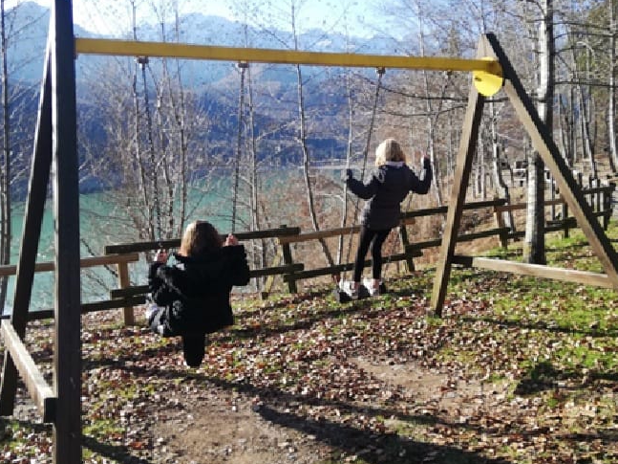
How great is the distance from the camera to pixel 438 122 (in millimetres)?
27661

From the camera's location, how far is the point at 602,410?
4885 millimetres

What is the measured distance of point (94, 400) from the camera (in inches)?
233

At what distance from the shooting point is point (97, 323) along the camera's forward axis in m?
10.1

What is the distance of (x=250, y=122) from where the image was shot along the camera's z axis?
64.3 feet

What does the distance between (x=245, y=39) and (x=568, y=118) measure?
1596 cm

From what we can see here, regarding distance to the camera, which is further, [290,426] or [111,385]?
[111,385]

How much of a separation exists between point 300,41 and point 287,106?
2.06 meters

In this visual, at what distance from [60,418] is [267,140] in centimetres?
1746

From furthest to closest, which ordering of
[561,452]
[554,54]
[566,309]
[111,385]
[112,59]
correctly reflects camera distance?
[112,59] → [554,54] → [566,309] → [111,385] → [561,452]

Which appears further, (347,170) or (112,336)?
(112,336)

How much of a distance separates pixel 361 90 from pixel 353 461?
17333mm

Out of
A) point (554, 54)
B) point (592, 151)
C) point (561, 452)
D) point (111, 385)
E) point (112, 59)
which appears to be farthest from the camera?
point (592, 151)

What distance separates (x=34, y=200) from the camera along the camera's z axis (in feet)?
15.5

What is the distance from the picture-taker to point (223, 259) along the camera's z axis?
5022mm

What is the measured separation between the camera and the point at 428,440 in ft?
15.4

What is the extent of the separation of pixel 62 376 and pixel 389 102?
17.5 metres

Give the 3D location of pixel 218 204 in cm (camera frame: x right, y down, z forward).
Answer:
(-358, -109, 2390)

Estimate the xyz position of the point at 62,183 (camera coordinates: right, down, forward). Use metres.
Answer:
(-1.46, -0.29, 3.61)

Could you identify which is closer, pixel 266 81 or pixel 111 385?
pixel 111 385

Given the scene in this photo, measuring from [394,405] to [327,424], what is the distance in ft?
2.19

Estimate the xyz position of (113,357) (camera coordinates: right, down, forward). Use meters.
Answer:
(-2.28, 1.46, 7.08)

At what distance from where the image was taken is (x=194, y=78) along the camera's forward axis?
21.2m
